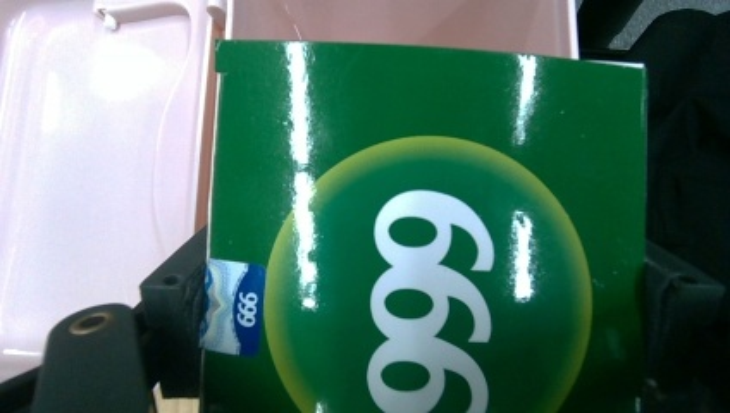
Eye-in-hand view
Input: Which of these two is further from the camera: the surface at (479,57), the surface at (136,231)? Tell me briefly.
Output: The surface at (136,231) sits farther back.
Input: Let me know whether the green carton at (431,240) is farther from the camera than 1.7 in. Yes or no?
Output: yes
Input: Ranking the surface at (570,248) and the surface at (92,222) by distance from the camera, which comes out farther? Tell me briefly.
Output: The surface at (92,222) is the more distant one.
Input: Which is at less depth: the surface at (515,388) or the surface at (69,240)? Tell me briefly.
Output: The surface at (515,388), by the look of it.
Input: What is the true 3D distance from the green carton at (431,240) to the surface at (92,222)? Roughly is fine. Tell me briefly.
Output: Straight line: 12 in.
